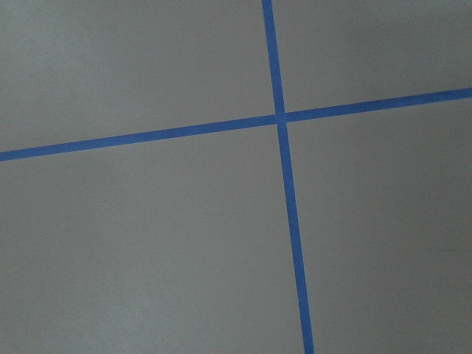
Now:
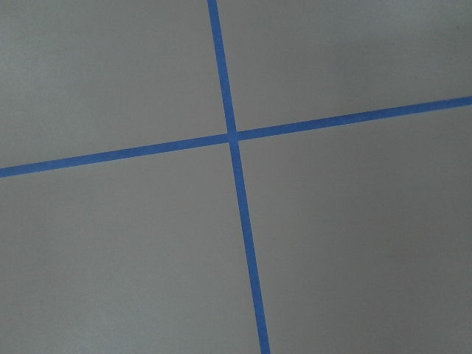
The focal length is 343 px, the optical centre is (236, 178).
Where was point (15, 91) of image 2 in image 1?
[61, 68]
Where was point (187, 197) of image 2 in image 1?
[232, 180]
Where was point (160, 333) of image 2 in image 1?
[200, 317]
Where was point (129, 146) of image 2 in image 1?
[173, 126]
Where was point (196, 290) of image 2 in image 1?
[238, 276]
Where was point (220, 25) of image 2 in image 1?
out of view
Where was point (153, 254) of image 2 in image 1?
[195, 237]
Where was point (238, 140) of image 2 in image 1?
[286, 122]
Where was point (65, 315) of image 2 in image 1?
[106, 294]
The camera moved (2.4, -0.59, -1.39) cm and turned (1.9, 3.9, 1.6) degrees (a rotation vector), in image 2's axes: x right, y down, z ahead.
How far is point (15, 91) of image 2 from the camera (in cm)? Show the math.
Same point in image 1: (61, 68)
Lens distortion: small
Corrected for the turn = (61, 68) rotated by (-1.9, -3.9, -1.6) degrees = (29, 82)
Shift in x = 29 - 15 = 14 px
Pixels from centre = 29 - 236 = -207 px
Depth = (focal length · move right - pixels from centre · move ahead) / shift = (343 · 2.4 - (-207) · (-1.39)) / 14 = (823.2 - 287.73) / 14 = 535.47 / 14 = 38.2 cm
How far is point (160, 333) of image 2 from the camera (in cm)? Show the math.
Same point in image 1: (200, 317)
Lens distortion: small
Corrected for the turn = (200, 317) rotated by (-1.9, -3.9, -1.6) degrees = (180, 333)
Shift in x = 180 - 160 = 20 px
Pixels from centre = 180 - 236 = -56 px
Depth = (focal length · move right - pixels from centre · move ahead) / shift = (343 · 2.4 - (-56) · (-1.39)) / 20 = (823.2 - 77.84) / 20 = 745.36 / 20 = 37.3 cm
